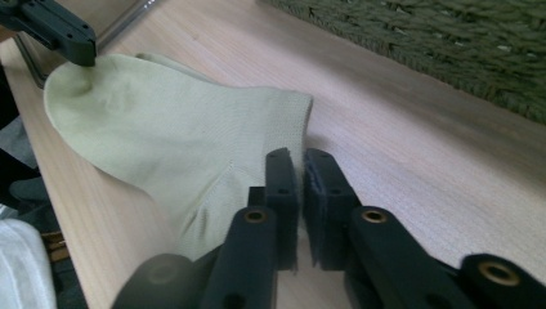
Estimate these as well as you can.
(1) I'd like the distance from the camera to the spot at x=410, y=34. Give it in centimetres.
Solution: 12.6 centimetres or so.
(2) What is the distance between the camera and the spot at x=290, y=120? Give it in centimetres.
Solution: 11.7 centimetres from the camera.
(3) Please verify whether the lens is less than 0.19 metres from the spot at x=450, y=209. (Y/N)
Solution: Y
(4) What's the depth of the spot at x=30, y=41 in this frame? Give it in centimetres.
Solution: The depth is 29.3 centimetres.
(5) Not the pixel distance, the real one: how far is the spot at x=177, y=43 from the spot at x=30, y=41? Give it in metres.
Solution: 0.200 metres
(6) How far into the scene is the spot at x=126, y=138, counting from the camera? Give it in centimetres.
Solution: It's about 17.4 centimetres away.
